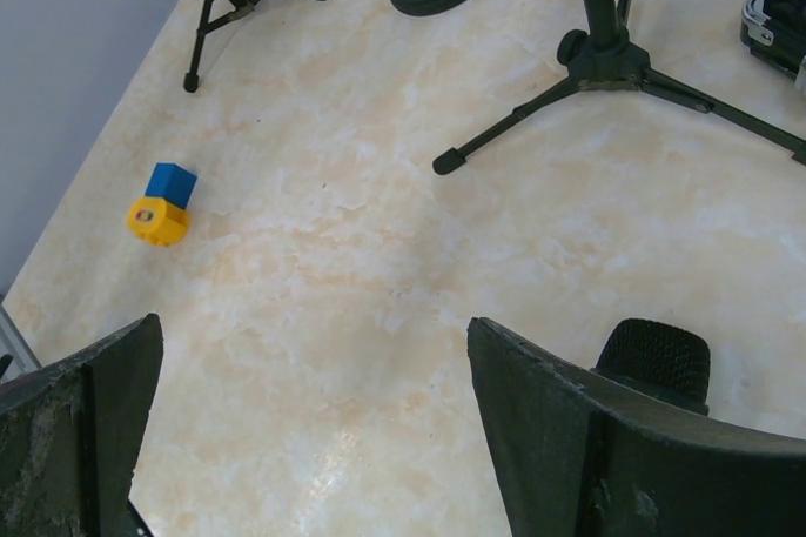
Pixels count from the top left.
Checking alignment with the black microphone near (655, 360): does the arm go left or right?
right

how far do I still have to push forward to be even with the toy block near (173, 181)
around 12.2 in

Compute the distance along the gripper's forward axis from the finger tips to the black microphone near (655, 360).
around 1.2 in

